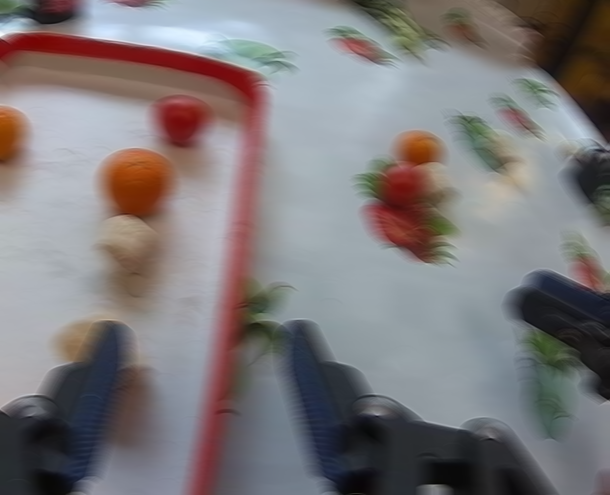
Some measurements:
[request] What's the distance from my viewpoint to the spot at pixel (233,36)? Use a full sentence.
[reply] The range from the camera to the spot at pixel (233,36) is 13.8 inches.
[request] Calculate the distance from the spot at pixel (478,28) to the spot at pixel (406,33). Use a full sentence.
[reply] The vector from the spot at pixel (478,28) to the spot at pixel (406,33) has a length of 13.3 inches.
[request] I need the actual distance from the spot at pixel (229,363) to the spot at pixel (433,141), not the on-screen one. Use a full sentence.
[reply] The actual distance between the spot at pixel (229,363) and the spot at pixel (433,141) is close to 9.5 inches.
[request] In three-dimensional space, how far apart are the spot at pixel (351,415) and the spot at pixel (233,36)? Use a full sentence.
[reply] The distance separating the spot at pixel (351,415) and the spot at pixel (233,36) is roughly 14.6 inches.
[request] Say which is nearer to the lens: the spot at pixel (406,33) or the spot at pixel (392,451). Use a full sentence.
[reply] Of the two, the spot at pixel (406,33) and the spot at pixel (392,451), the one nearest the camera is the spot at pixel (392,451).
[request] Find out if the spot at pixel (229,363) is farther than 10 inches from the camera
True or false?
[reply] False.
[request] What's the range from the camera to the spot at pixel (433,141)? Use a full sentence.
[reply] Looking through the camera, the spot at pixel (433,141) is about 12.0 inches away.
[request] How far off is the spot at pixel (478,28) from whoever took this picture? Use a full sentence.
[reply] The estimated depth of the spot at pixel (478,28) from the camera is 26.2 inches.
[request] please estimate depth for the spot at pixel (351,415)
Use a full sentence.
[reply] The depth of the spot at pixel (351,415) is 3.2 inches.
